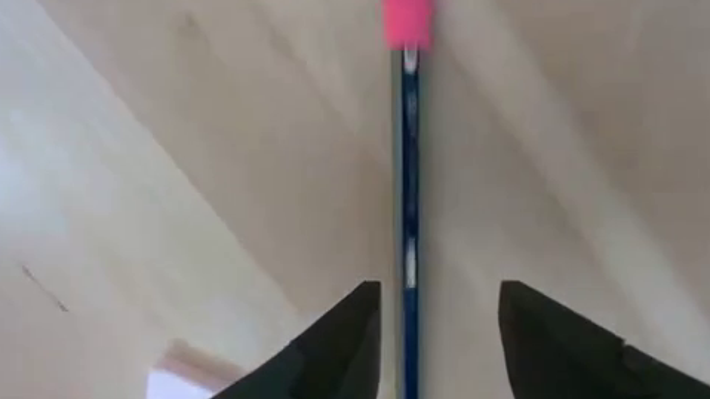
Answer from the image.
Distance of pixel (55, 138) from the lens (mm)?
Maybe 154 mm.
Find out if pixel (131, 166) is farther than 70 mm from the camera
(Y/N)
Y
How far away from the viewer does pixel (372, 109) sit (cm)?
It's roughly 12.3 cm from the lens.
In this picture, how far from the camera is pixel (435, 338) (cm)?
It's about 13.6 cm away.
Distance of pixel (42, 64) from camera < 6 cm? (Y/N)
N
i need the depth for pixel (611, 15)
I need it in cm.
About 10.2 cm from the camera.
